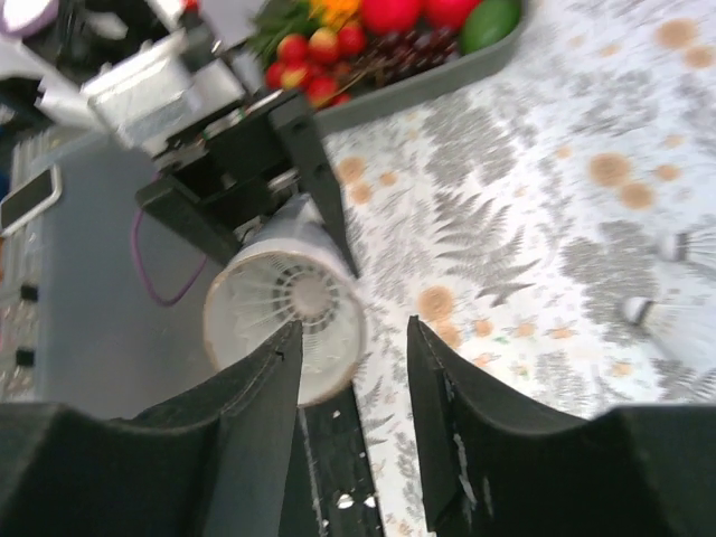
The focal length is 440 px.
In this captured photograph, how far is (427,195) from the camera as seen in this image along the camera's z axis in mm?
537

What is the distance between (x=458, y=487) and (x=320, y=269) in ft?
0.371

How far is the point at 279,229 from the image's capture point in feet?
0.752

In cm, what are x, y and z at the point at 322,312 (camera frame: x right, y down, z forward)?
(-1.5, 1.6, 18.3)

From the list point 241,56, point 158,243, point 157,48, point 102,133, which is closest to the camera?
point 157,48

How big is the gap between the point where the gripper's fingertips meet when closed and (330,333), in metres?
0.035

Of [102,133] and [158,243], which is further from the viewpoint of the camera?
[102,133]

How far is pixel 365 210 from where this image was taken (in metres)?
0.559

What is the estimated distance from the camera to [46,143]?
0.828 metres

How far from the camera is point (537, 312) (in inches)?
18.06

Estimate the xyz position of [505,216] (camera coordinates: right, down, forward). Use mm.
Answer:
(167, -65, 499)

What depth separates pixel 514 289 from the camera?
47.3 cm

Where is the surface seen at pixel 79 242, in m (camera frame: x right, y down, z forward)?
(-0.461, -0.052, 0.721)

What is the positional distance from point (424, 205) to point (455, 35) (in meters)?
0.219

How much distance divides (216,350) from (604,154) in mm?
479

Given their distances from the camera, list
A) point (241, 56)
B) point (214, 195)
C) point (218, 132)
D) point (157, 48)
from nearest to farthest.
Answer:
point (157, 48) < point (218, 132) < point (214, 195) < point (241, 56)

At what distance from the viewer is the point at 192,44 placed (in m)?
0.177

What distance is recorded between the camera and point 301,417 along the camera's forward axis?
510 millimetres

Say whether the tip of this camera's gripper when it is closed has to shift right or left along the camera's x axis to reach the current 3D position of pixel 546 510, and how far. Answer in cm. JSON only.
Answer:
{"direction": "right", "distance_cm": 2.3}

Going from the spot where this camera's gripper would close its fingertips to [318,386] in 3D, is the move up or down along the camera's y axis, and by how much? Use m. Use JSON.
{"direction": "down", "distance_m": 0.028}

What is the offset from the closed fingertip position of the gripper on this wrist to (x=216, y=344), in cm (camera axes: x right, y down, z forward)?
(-5.4, 0.9, 2.3)

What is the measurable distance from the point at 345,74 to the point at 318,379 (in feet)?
1.623

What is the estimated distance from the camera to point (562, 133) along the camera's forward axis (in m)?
0.504

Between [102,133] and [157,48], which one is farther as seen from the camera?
[102,133]

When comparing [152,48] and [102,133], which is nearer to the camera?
[152,48]

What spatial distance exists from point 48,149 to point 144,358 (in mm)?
503

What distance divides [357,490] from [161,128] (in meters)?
0.416
